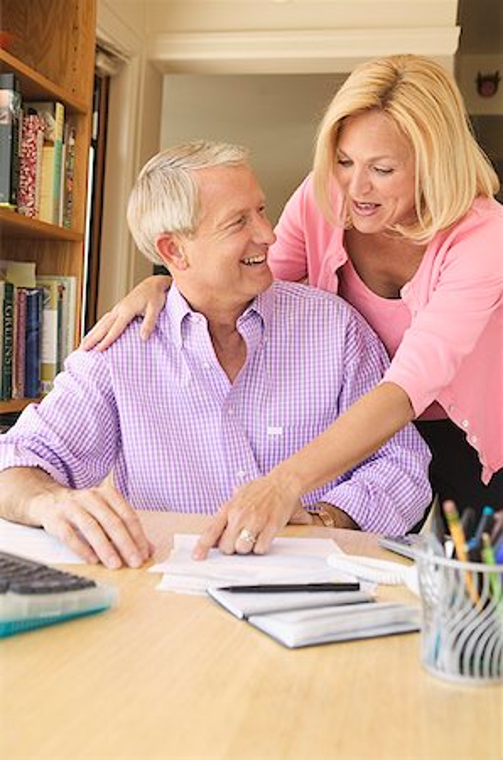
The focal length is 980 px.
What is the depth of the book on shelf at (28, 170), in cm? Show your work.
Opposite edges: (33, 111), (26, 216)
Real size ≈ 28.8 cm
Size in pixels = √((33 − 26)² + (216 − 111)²) = 105 px
Distance = focal length × real size ÷ size in pixels = 980 × 28.8 ÷ 105 = 268.8 cm
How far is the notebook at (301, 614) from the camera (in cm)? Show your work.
Opposite edges: (220, 606), (418, 608)
Real size ≈ 18.7 cm
Size in pixels = √((418 − 220)² + (608 − 606)²) = 198 px
Distance = focal length × real size ÷ size in pixels = 980 × 18.7 ÷ 198 = 92.6 cm
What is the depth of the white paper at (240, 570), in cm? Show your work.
Opposite edges: (151, 572), (345, 572)
Real size ≈ 22.0 cm
Size in pixels = 345 − 151 = 194 px
Distance = focal length × real size ÷ size in pixels = 980 × 22.0 ÷ 194 = 111.1 cm
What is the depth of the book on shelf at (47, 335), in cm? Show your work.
Opposite edges: (46, 276), (49, 390)
Real size ≈ 33.4 cm
Size in pixels = √((49 − 46)² + (390 − 276)²) = 114 px
Distance = focal length × real size ÷ size in pixels = 980 × 33.4 ÷ 114 = 287.1 cm
